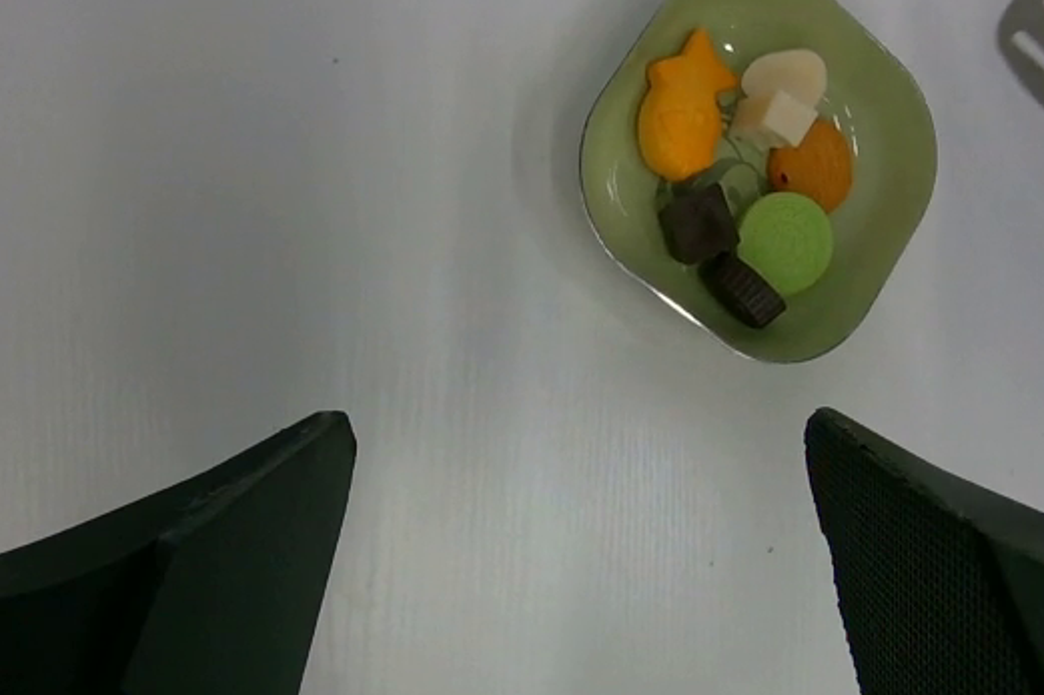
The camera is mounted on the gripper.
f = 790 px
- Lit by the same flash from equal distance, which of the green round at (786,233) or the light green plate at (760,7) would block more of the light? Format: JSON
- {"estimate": "the light green plate"}
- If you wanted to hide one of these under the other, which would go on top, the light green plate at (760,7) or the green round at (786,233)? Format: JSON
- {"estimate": "the light green plate"}
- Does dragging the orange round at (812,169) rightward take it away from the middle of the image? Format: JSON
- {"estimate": "yes"}
